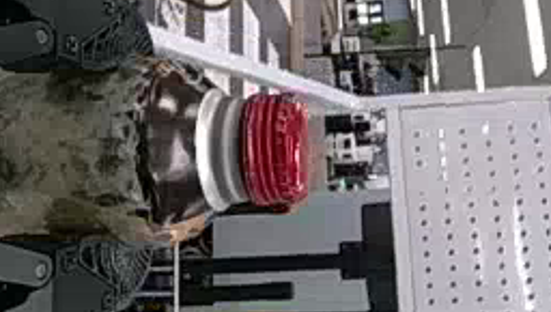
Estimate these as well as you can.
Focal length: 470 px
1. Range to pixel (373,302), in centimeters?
It's 145.8 centimeters away.
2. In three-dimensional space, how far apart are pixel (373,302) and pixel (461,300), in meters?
My estimate is 1.053 meters.
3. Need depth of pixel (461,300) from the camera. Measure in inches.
Looks like 18.2 inches.
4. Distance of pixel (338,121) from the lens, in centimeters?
Depth: 925.6 centimeters.
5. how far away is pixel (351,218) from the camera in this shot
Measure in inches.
Looks like 84.6 inches.
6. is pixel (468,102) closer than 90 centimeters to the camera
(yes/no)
yes
